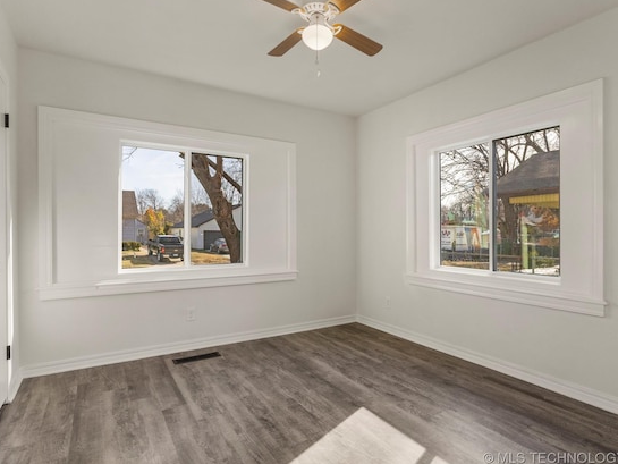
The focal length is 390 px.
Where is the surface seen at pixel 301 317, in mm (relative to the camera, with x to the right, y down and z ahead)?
(-90, 1028, 4727)

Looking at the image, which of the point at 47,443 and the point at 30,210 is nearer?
the point at 47,443

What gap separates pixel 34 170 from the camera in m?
3.39

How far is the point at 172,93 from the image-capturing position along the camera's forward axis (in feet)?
13.0

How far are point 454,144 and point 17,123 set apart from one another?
3.87 m

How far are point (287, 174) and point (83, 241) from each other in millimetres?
2196

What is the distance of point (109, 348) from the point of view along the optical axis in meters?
3.67

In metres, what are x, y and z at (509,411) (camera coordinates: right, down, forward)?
(1.38, 1.23, 2.61)

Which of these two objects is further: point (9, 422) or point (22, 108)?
point (22, 108)

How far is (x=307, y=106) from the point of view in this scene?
472cm

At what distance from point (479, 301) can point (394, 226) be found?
1339 millimetres

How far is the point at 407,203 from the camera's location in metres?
4.28

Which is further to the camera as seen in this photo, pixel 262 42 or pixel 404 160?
pixel 404 160

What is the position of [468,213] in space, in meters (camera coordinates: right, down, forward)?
(1.59, -0.18, 3.80)

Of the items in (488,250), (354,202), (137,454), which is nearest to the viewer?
(137,454)

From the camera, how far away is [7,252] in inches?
116

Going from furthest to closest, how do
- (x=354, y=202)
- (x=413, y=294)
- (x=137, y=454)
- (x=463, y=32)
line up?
(x=354, y=202) → (x=413, y=294) → (x=463, y=32) → (x=137, y=454)

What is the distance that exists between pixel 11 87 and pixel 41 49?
0.52 m

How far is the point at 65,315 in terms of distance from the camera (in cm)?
350

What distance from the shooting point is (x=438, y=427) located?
2446 millimetres

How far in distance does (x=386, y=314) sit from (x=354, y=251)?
951 mm

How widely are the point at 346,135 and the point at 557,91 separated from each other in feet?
8.55

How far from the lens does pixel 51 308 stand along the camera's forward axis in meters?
3.45
